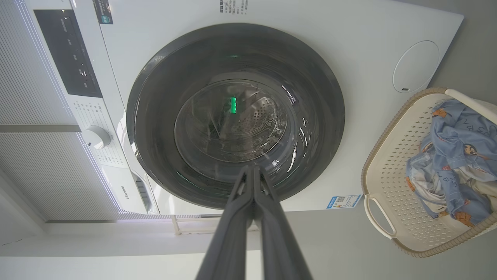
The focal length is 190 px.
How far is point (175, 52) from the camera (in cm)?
30.9
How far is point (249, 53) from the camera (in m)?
0.325
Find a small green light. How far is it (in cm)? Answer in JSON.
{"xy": [233, 105], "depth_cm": 44.8}
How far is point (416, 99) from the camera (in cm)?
34.3
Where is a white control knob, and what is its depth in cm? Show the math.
Position in the image: (96, 136)
Edge pixels: (87, 128), (105, 146)
Apparent span = √((105 - 87)² + (146 - 128)²) = 25 px
Actual span ≈ 5.2 cm
Distance from the camera = focal length · actual span / apparent span = 190 · 5.2 / 25 = 39.5 cm
